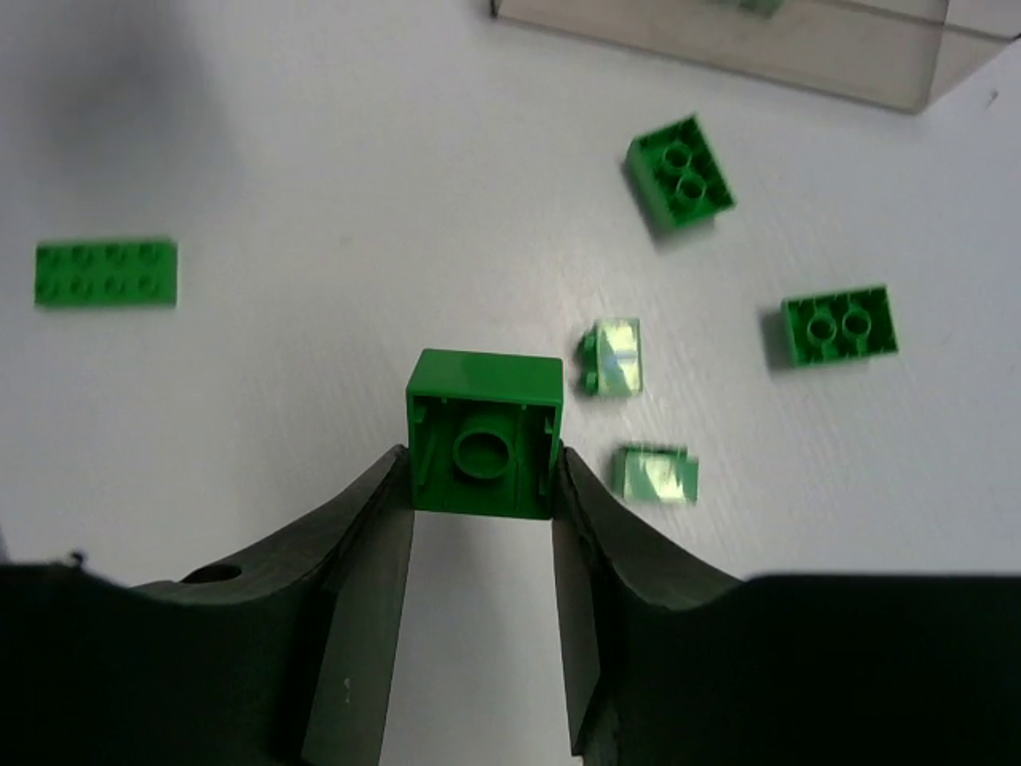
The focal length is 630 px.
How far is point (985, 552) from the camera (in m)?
0.293
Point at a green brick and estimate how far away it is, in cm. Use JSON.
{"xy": [484, 410], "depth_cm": 13.5}
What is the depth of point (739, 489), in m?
0.296
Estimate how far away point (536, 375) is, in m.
0.136
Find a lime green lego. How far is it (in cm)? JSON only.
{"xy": [611, 347], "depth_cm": 27.0}
